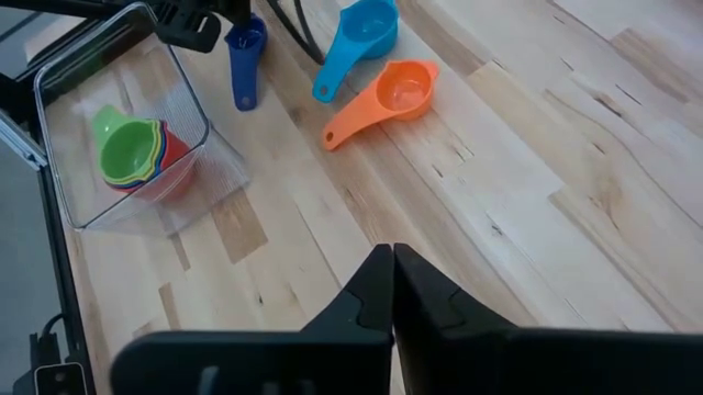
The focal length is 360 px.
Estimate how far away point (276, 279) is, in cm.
35.4
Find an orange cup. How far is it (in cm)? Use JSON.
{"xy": [397, 97], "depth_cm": 37.4}
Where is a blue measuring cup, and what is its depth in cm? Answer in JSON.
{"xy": [245, 38], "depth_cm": 43.1}
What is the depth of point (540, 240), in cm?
30.4
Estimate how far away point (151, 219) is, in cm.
40.4
